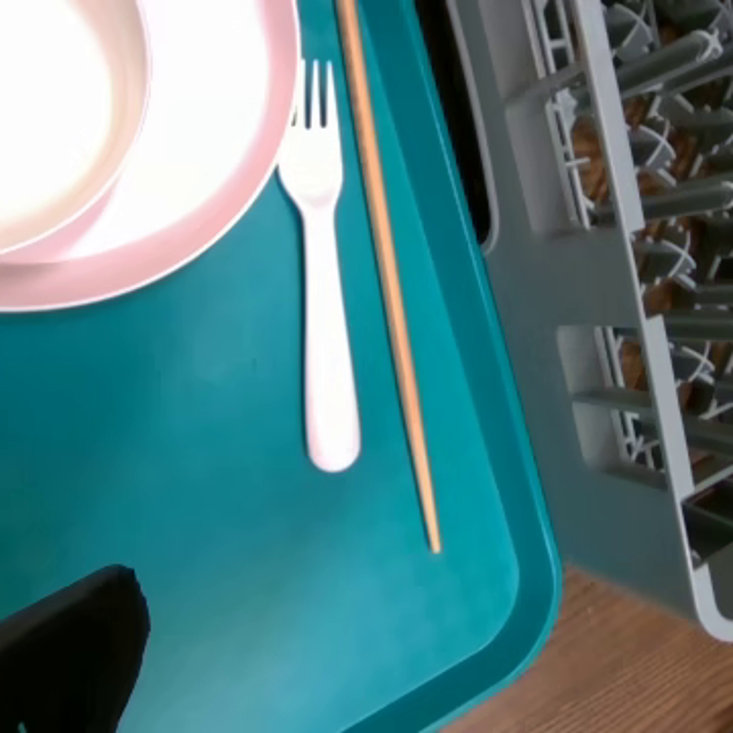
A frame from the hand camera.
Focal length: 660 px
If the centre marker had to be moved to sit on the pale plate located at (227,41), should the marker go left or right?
left

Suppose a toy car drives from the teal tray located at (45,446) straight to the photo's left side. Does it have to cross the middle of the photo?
no

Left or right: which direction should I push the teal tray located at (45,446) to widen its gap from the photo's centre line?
left

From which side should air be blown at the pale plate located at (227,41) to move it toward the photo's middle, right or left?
left

